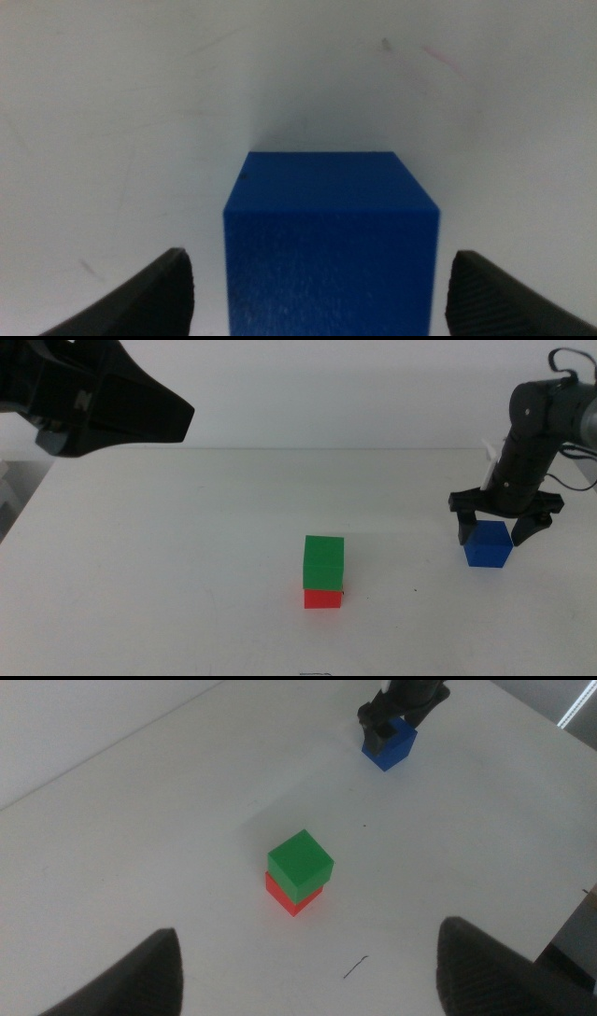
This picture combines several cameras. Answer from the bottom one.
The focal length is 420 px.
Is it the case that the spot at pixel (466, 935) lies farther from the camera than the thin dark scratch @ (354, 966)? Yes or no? no
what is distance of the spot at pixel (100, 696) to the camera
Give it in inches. roughly 22.0 in
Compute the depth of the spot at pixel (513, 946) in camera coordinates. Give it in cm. roughly 50.6 cm
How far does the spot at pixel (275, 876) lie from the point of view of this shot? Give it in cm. roughly 45.3 cm
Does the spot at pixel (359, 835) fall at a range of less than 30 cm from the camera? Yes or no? no
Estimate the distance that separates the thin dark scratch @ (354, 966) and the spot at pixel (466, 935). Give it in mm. roughly 405 mm
